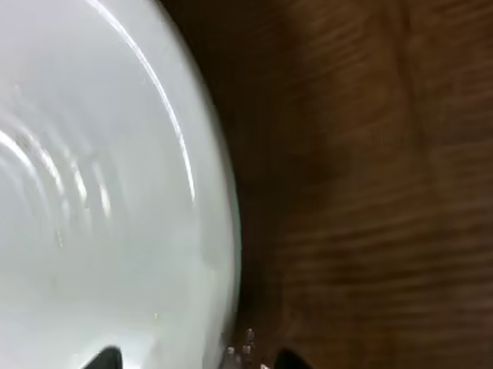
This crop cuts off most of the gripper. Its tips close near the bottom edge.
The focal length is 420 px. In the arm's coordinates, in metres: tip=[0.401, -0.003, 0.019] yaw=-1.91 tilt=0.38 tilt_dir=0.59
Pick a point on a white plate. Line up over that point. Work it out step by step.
White plate: pixel (8, 143)
Going straight down, the gripper lands at: (226, 318)
Gap right in the picture ≈ -0.070 m
Gap up in the picture ≈ 0.047 m
Picture right, in the arm's axes = (cos(yaw), sin(yaw)) = (cos(-1.91), sin(-1.91)) = (-0.333, -0.943)
Picture up, in the arm's axes = (-sin(yaw), cos(yaw)) = (0.943, -0.333)
Move = gap right × picture right + gap up × picture up = -0.070 × (-0.333, -0.943) + 0.047 × (0.943, -0.333) = (0.068, 0.050) m
Target = tip + move = (0.401, -0.003) + (0.068, 0.050) = (0.469, 0.047) m
Length of the move = √(0.068² + 0.050²) = 0.084 m
Lined up already (within 0.02 m)? 0.084 ≥ 0.02, so no
